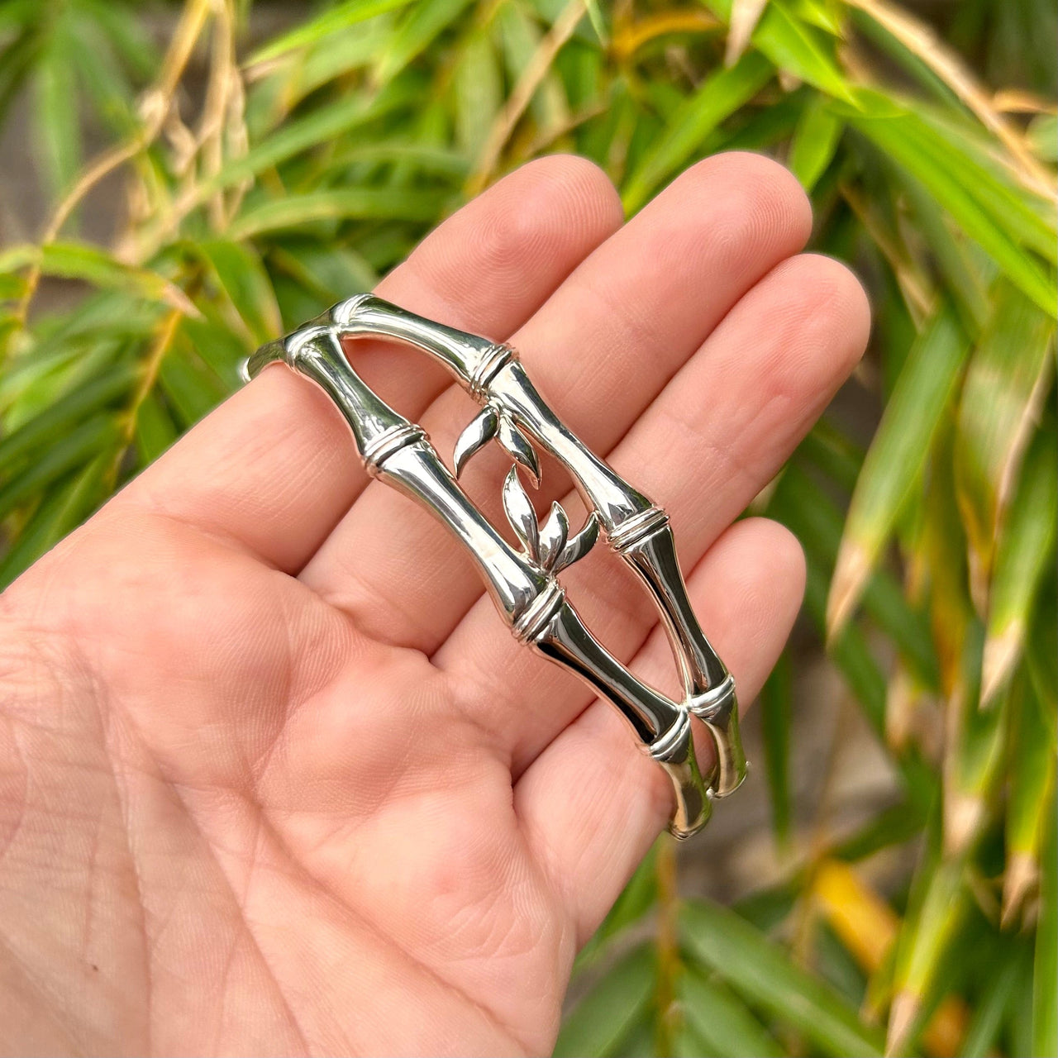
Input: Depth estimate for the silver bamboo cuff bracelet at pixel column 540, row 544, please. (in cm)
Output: The silver bamboo cuff bracelet at pixel column 540, row 544 sits about 15.0 cm away.
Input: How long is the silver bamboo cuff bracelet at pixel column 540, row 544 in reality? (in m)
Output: Approximately 0.062 m.
